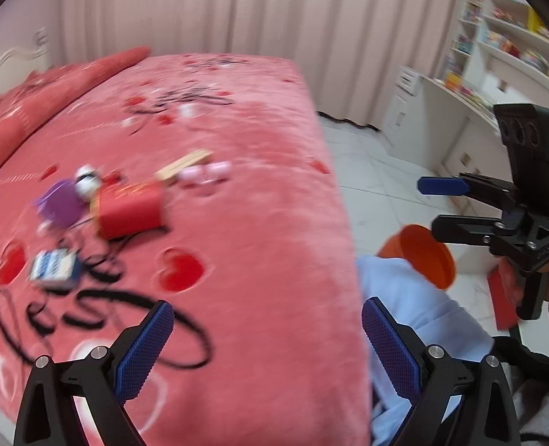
The depth of the spot at column 225, row 112 is 504 mm.
The depth of the spot at column 306, row 355 is 188 mm.
The depth of the spot at column 292, row 381 is 169 mm.
The depth of the spot at column 172, row 193 is 298 mm.
The depth of the spot at column 330, row 284 is 252 mm.
The depth of the spot at column 204, row 433 is 124 mm.
The camera sees the spot at column 444, row 143 at a depth of 1466 mm.
